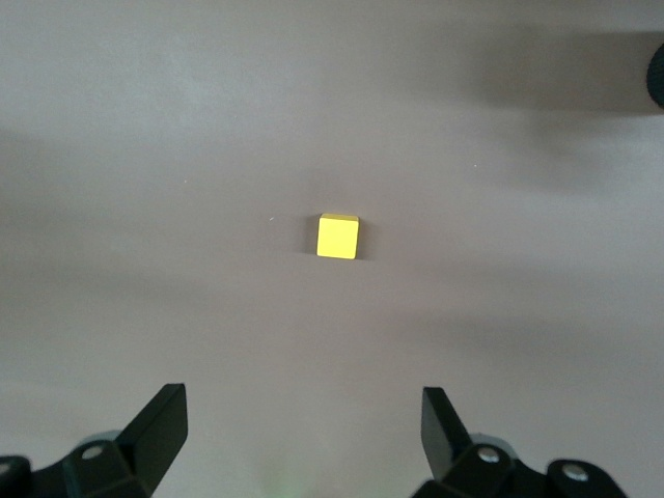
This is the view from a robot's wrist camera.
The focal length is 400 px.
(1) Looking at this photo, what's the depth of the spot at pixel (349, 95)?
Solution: approx. 51.8 centimeters
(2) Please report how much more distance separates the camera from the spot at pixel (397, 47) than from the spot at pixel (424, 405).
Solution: approx. 36.0 centimeters
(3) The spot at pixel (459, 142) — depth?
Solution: approx. 52.3 centimeters
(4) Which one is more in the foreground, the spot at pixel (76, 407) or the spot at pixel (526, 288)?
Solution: the spot at pixel (526, 288)
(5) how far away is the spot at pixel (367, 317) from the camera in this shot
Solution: approx. 58.6 centimeters
